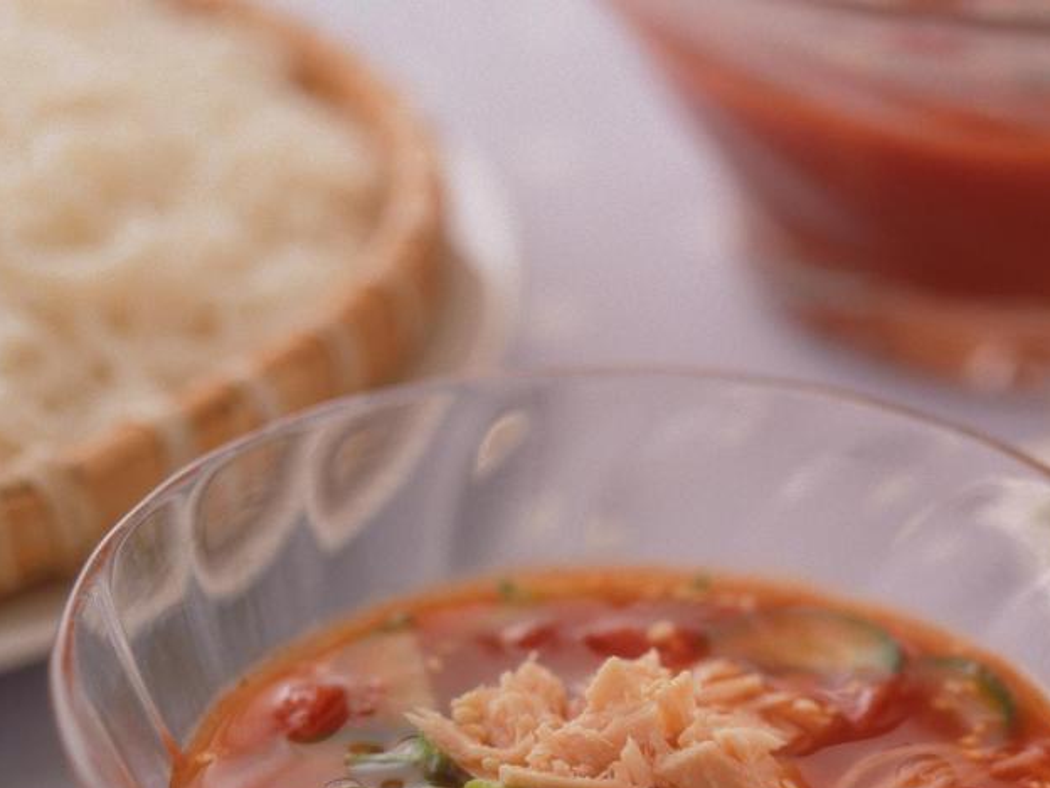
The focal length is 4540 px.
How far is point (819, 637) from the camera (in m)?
0.52
